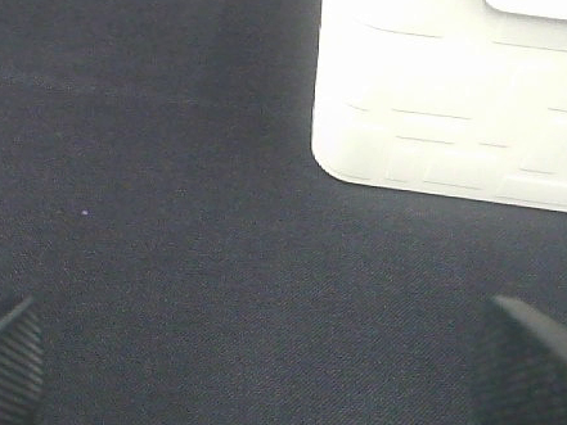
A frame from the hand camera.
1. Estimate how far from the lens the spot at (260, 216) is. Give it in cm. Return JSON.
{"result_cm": 43.5}
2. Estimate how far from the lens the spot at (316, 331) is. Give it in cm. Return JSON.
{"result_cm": 39.0}
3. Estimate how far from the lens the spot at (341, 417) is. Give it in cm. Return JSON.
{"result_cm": 36.1}
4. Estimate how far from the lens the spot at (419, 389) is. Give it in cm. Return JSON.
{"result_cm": 37.4}
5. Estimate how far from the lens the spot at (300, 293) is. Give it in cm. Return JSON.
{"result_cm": 40.4}
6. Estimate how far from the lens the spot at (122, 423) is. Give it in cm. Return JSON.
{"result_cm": 35.0}
